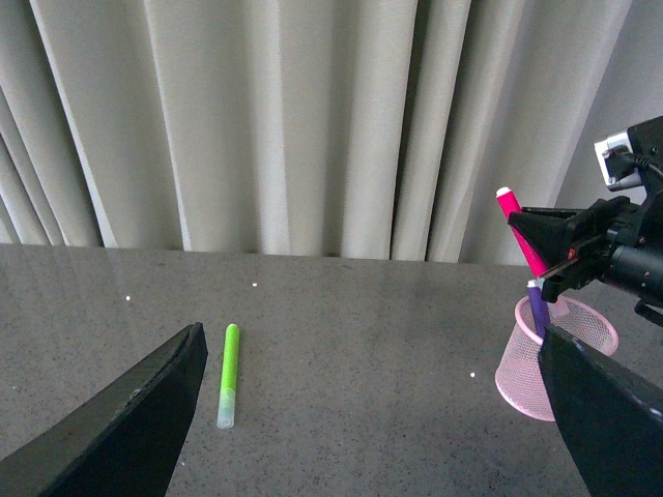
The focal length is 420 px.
Operator: the surface at (265, 462) or the surface at (537, 113) nearer to camera
Robot: the surface at (265, 462)
Operator: camera to the surface at (290, 442) distance pls
Robot: 381 millimeters
Operator: Check whether the distance from the camera to the surface at (384, 104) exceeds 700 millimeters.
Robot: no
Operator: Can you tell how far the surface at (489, 280) is from the camera?
Robot: 634 millimeters
Operator: camera to the surface at (357, 125) distance pls
Robot: 564 millimeters
Operator: What's the depth to the surface at (328, 139)?
Robot: 581 millimeters
